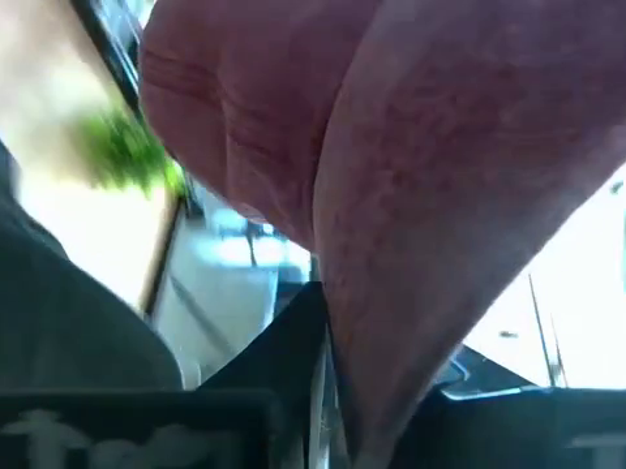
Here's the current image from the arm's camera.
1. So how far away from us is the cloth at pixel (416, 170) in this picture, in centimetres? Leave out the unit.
7.7
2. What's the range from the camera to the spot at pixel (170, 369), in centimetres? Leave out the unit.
22.7
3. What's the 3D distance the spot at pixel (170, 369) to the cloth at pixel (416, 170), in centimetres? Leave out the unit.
19.7
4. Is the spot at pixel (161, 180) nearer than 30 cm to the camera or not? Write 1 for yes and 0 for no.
0
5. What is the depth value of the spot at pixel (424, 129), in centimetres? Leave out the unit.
7.7
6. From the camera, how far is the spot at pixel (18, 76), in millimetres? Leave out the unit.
375
